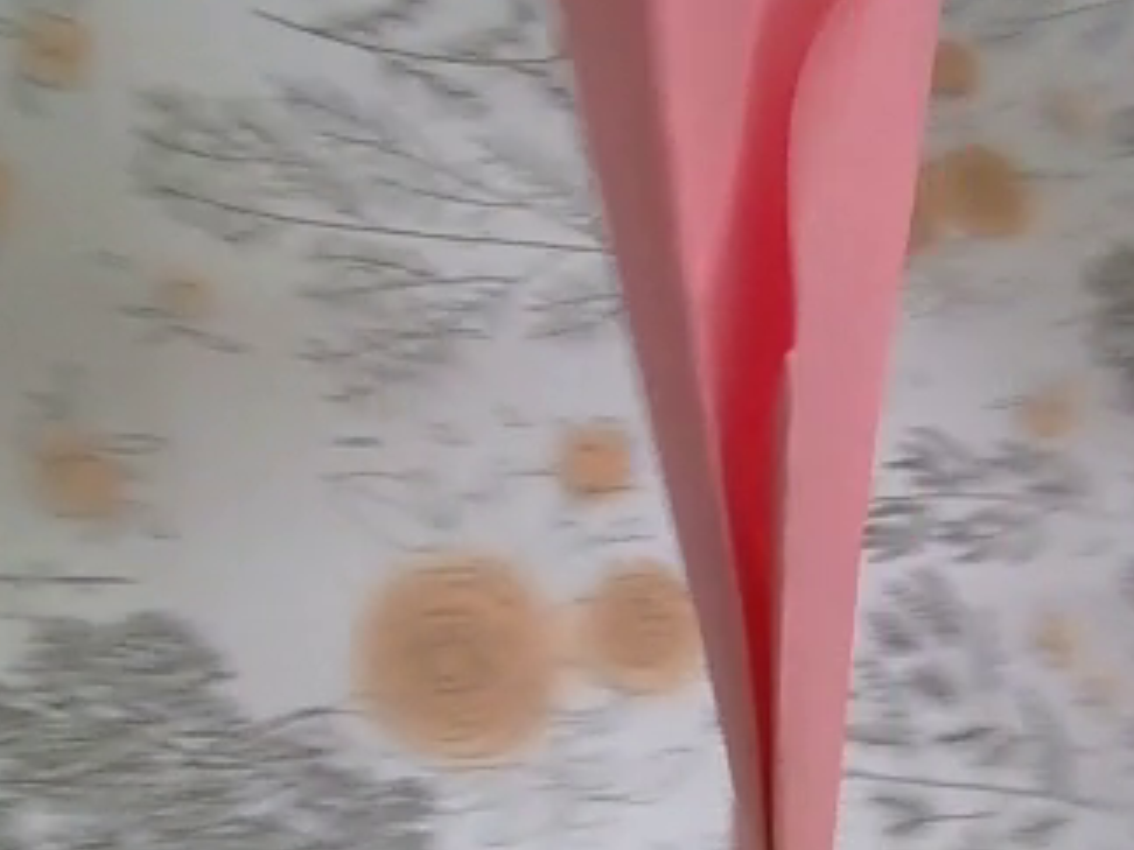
**Question:** Find the true width of the printed orange flower at pixel x=456, y=638.
**Answer:** 0.041 m

**Question:** Which one is less deep in the scene, the paper at pixel x=747, y=15 or the printed orange flower at pixel x=456, y=638?
**Answer:** The paper

